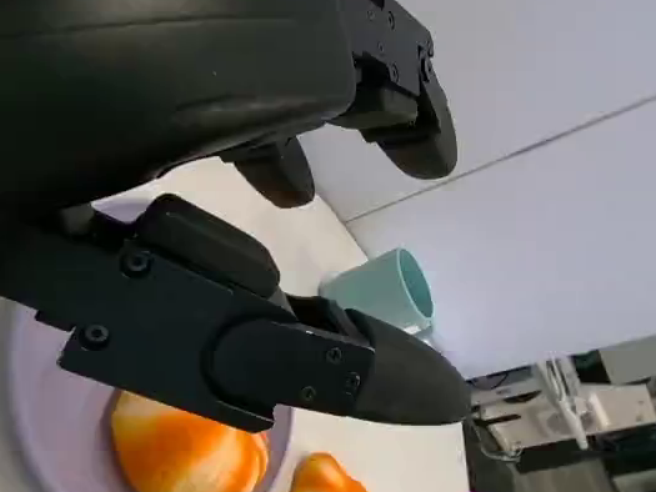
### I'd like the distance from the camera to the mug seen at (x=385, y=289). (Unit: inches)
Roughly 18.5 inches from the viewpoint.

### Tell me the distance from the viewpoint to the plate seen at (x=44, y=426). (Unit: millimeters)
Around 232 millimeters.

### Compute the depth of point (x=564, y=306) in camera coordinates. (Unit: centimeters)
About 67.3 centimeters from the camera.

